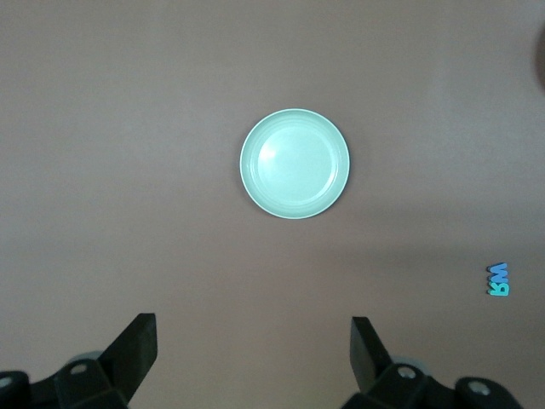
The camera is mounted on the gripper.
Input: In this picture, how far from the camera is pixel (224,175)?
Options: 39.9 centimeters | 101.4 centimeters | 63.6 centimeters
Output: 63.6 centimeters
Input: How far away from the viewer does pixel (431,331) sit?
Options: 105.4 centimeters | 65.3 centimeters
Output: 65.3 centimeters
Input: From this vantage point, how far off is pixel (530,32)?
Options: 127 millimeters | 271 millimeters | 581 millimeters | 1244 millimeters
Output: 581 millimeters
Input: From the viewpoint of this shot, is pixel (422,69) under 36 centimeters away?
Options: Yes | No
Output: No
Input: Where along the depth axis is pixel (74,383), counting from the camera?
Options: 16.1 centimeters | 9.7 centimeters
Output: 9.7 centimeters
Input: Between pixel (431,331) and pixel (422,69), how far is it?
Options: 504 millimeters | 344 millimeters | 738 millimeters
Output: 504 millimeters
